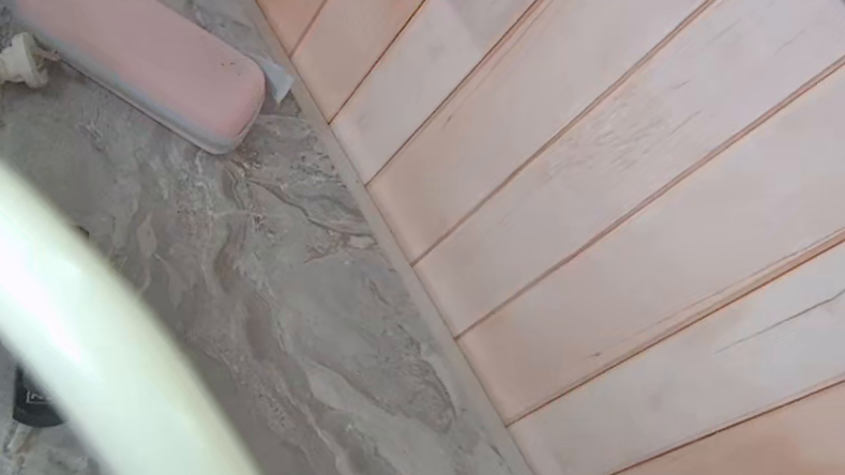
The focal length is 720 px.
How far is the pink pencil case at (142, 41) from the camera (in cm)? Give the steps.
True size ≈ 7.1 cm
Edge pixels: (112, 90), (165, 6)
Apparent size = √((165 - 112)² + (90 - 6)²) = 99 px
Depth = focal length × true size / apparent size = 720 × 7.1 / 99 = 51.6 cm
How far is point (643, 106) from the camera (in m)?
0.455
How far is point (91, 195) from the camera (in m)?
0.470
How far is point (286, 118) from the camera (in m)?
0.586
